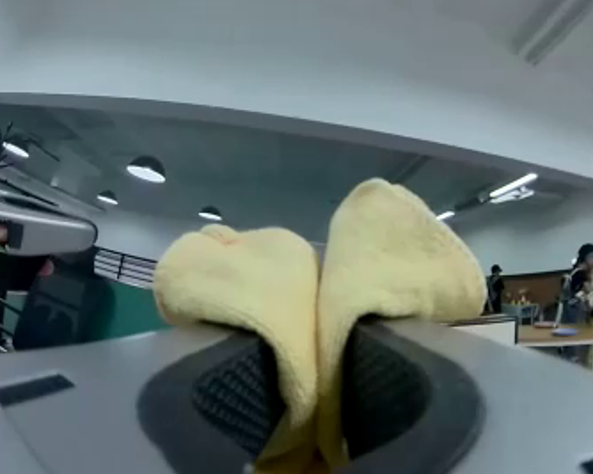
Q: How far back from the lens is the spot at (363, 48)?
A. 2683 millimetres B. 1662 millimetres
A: B. 1662 millimetres
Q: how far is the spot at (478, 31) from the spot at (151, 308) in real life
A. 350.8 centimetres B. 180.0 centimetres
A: A. 350.8 centimetres
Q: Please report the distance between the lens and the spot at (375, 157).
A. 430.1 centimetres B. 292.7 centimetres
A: A. 430.1 centimetres
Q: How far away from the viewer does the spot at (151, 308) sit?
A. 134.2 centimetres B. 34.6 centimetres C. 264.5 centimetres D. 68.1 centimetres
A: A. 134.2 centimetres
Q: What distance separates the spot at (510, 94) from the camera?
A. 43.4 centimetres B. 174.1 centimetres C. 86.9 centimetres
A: B. 174.1 centimetres
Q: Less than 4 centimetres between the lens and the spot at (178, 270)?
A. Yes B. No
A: B. No
